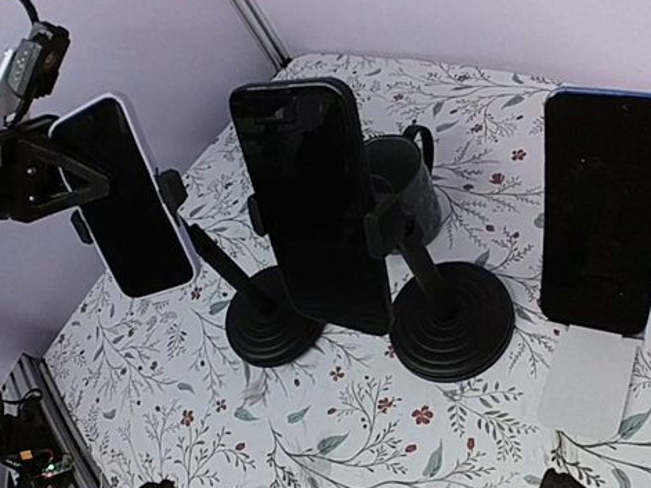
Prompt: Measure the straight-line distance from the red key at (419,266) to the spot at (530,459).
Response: This image doesn't seem to have a red key in it.

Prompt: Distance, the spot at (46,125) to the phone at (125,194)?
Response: about 3.6 inches

